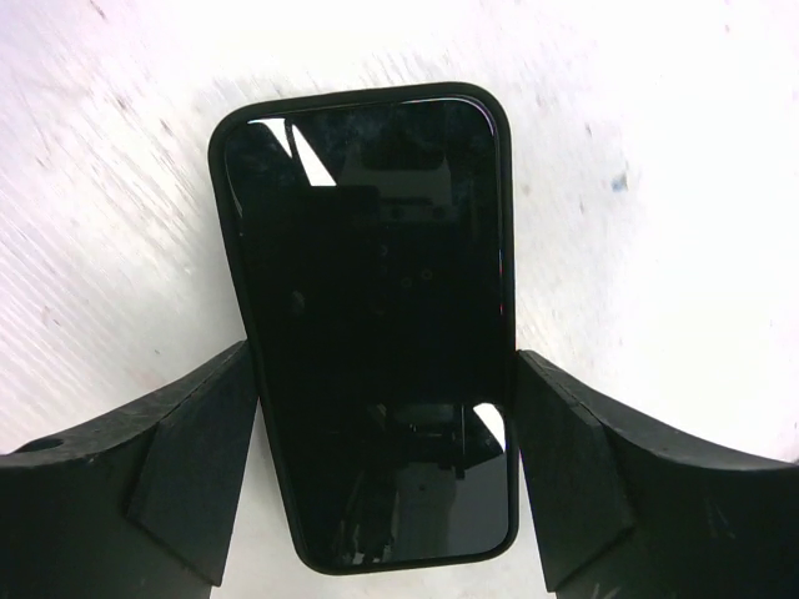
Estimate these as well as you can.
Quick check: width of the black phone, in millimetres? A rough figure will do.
Roughly 74 mm.
